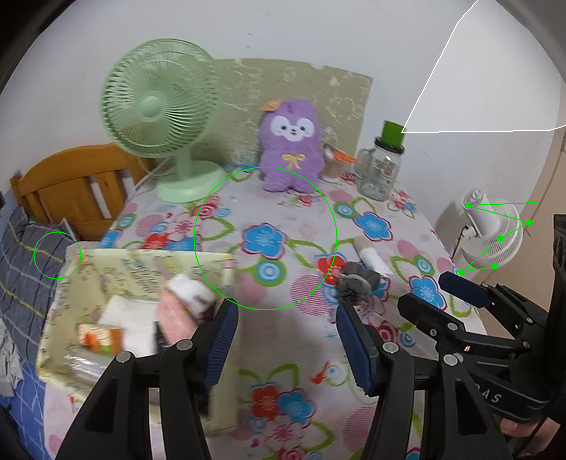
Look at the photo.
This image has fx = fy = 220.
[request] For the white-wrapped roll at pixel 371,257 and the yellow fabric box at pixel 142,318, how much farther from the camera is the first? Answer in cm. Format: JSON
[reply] {"estimate_cm": 12.1}
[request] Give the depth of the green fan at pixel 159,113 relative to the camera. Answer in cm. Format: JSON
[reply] {"estimate_cm": 23.5}
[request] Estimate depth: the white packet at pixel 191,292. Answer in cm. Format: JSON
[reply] {"estimate_cm": 17.5}
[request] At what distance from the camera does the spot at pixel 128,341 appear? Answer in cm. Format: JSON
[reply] {"estimate_cm": 17.2}
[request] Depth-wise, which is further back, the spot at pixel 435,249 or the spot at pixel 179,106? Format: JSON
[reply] {"estimate": "spot at pixel 435,249"}
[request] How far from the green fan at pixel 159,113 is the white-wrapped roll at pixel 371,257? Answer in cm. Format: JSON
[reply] {"estimate_cm": 39.0}
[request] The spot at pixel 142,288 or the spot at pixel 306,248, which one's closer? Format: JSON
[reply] {"estimate": "spot at pixel 142,288"}
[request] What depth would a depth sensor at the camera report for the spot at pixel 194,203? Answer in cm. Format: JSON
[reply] {"estimate_cm": 40.2}
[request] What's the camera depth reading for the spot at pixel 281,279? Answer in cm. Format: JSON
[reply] {"estimate_cm": 29.6}
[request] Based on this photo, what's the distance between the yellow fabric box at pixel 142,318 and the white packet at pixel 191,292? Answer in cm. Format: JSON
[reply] {"estimate_cm": 9.2}
